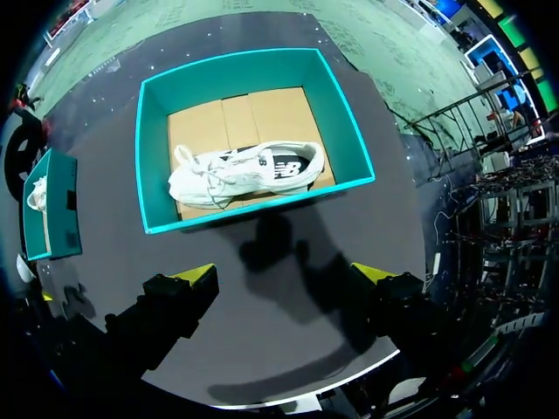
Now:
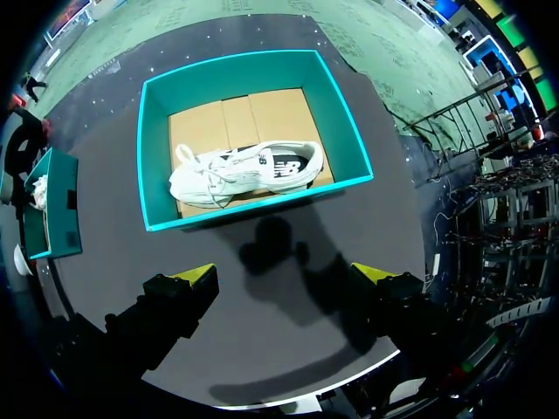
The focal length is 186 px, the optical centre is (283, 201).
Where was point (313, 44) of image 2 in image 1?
[314, 43]
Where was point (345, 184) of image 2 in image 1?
[347, 186]
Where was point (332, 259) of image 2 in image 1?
[332, 258]
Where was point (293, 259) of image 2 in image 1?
[294, 257]
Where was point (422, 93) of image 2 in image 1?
[423, 92]
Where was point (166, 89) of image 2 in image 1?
[165, 88]
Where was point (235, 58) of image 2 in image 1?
[234, 56]
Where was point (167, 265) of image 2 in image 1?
[167, 266]
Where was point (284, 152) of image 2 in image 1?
[284, 152]
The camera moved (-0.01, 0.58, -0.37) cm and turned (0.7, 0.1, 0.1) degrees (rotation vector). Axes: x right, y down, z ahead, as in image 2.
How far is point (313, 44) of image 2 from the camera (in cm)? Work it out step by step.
Same point in image 1: (314, 43)
Lens distortion: too large to triangulate
Estimated depth ≈ 143.0 cm
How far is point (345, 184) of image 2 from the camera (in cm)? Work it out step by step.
Same point in image 1: (347, 186)
Lens distortion: small
With the camera's turn undone = (347, 186) rotated by (-0.7, -0.1, -0.1) degrees = (347, 188)
Disparity in y = 188 − 184 = 4 px, too small to triangulate
Estimated depth ≈ 26.7 cm
